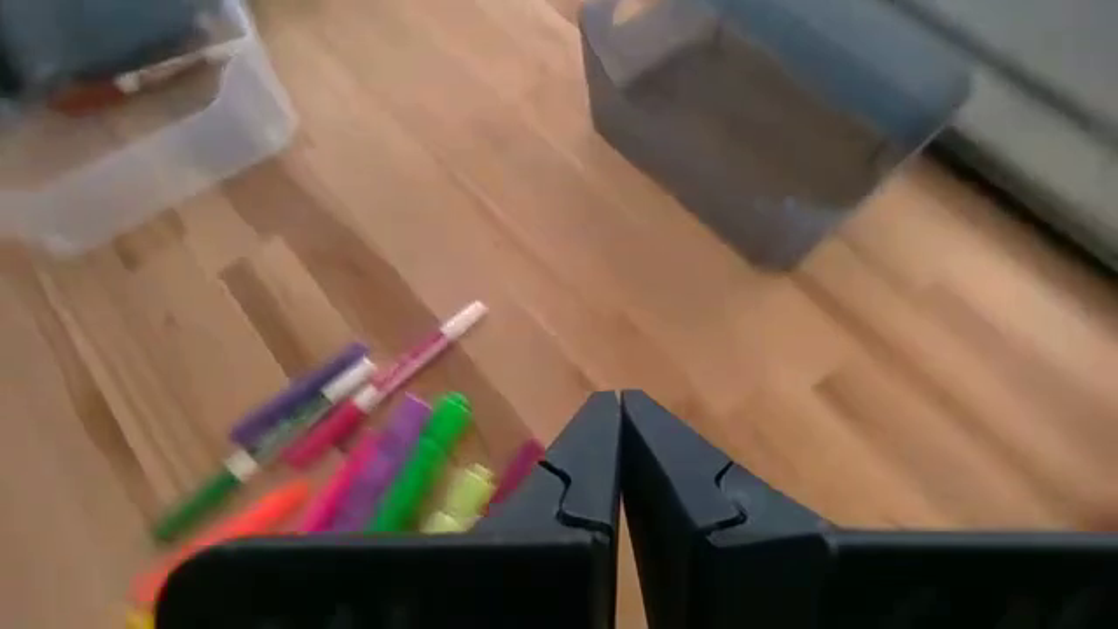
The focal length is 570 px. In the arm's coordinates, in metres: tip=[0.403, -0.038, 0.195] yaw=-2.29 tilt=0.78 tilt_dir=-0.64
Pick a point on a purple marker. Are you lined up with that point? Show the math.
Purple marker: at (257, 421)
Spot straight below the gripper: (618, 511)
Error right in the image ≈ -0.198 m
Error up in the image ≈ 0.046 m
Image right, in the arm's axes = (cos(yaw), sin(yaw)) = (cos(-2.29), sin(-2.29)) = (-0.659, -0.752)
Image up, in the arm's axes = (-sin(yaw), cos(yaw)) = (0.752, -0.659)
Move = error right · image right + error up · image up = -0.198 · (-0.659, -0.752) + 0.046 · (0.752, -0.659) = (0.165, 0.119) m
New position = tip + move = (0.403, -0.038) + (0.165, 0.119) = (0.568, 0.081) m
Length of the move = √(0.165² + 0.119²) = 0.203 m
Lined up (within 0.02 m)? 0.203 ≥ 0.02, so no
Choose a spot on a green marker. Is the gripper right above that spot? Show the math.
Green marker: at (406, 495)
Spot straight below the gripper: (618, 511)
Error right in the image ≈ -0.107 m
Error up in the image ≈ 0.006 m
Image right, in the arm's axes = (cos(yaw), sin(yaw)) = (cos(-2.29), sin(-2.29)) = (-0.659, -0.752)
Image up, in the arm's axes = (-sin(yaw), cos(yaw)) = (0.752, -0.659)
Move = error right · image right + error up · image up = -0.107 · (-0.659, -0.752) + 0.006 · (0.752, -0.659) = (0.075, 0.077) m
New position = tip + move = (0.403, -0.038) + (0.075, 0.077) = (0.478, 0.039) m
Length of the move = √(0.075² + 0.077²) = 0.107 m
Lined up (within 0.02 m)? 0.107 ≥ 0.02, so no
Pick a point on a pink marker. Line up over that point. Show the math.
Pink marker: at (332, 430)
Spot straight below the gripper: (618, 511)
Error right in the image ≈ -0.154 m
Error up in the image ≈ 0.041 m
Image right, in the arm's axes = (cos(yaw), sin(yaw)) = (cos(-2.29), sin(-2.29)) = (-0.659, -0.752)
Image up, in the arm's axes = (-sin(yaw), cos(yaw)) = (0.752, -0.659)
Move = error right · image right + error up · image up = -0.154 · (-0.659, -0.752) + 0.041 · (0.752, -0.659) = (0.132, 0.089) m
New position = tip + move = (0.403, -0.038) + (0.132, 0.089) = (0.535, 0.051) m
Length of the move = √(0.132² + 0.089²) = 0.159 m
Already lined up (within 0.02 m)? 0.159 ≥ 0.02, so no
